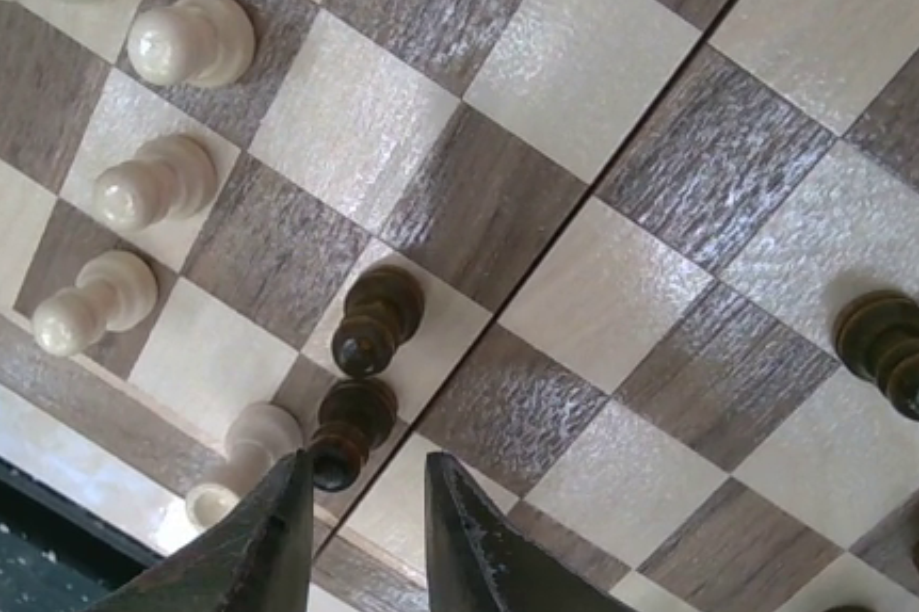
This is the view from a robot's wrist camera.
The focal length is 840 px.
1. Is the checkered wooden board located at (653, 97) left or right of the gripper, and by how much in inches?
1.9 inches to the right
2. Lateral shift needed to align the end effector with the dark brown pawn located at (382, 310) in inches?
0.1 inches to the right
3. With 4 inches more along my pointing direction, would I still be short of the checkered wooden board located at (653, 97)?
no
4. Forward distance along the approach axis, fingertips to the dark brown pawn located at (382, 310) in inches?
0.9 inches
